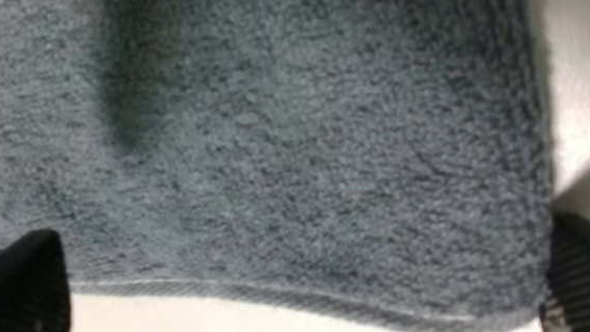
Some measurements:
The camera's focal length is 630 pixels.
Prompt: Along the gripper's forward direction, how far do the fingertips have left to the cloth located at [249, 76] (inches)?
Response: 0.4 inches

